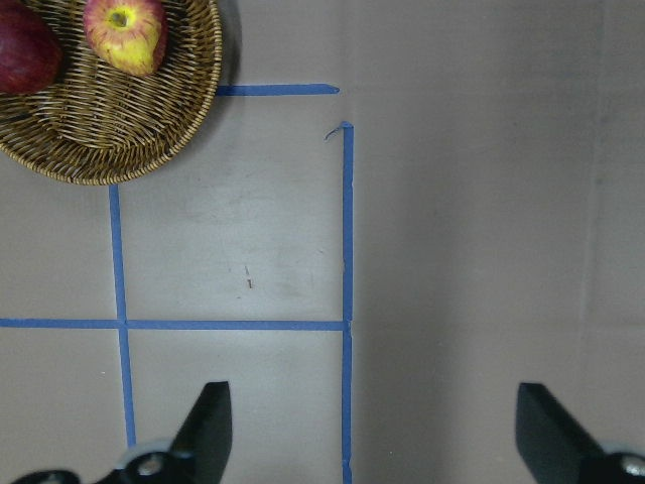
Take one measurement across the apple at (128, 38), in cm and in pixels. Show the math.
Real span ~ 6.4 cm
Edges: (86, 38), (165, 38)
Apparent span = 165 - 86 = 79 px
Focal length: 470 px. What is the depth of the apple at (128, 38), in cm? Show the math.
Distance from the camera = focal length * real span / apparent span = 470 * 6.4 / 79 = 38.1 cm
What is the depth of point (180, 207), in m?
0.468
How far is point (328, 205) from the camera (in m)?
0.463
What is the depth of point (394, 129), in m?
0.452
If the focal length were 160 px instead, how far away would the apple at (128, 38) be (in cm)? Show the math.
Distance from the camera = focal length * real span / apparent span = 160 * 6.4 / 79 = 13.0 cm
